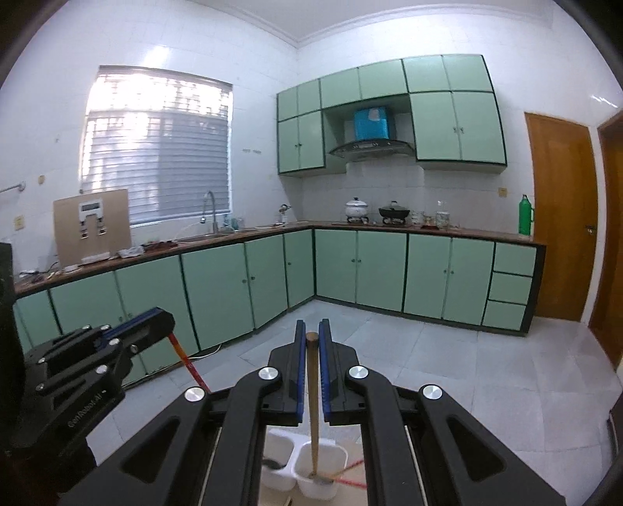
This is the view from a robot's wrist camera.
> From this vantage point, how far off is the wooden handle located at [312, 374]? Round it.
11 cm
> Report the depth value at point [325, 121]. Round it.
215 cm
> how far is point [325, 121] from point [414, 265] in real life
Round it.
167 cm
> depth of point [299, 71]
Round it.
255 cm
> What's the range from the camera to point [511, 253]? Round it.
131 cm
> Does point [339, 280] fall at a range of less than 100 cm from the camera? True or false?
false
